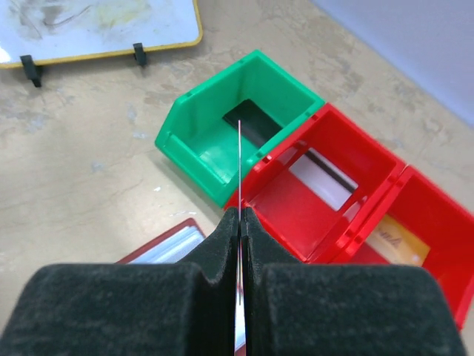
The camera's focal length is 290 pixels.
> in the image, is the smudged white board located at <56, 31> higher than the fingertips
yes
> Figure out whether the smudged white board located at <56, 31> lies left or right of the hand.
left
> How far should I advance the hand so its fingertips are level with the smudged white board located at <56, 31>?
33.3 centimetres
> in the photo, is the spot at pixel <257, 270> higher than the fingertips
no
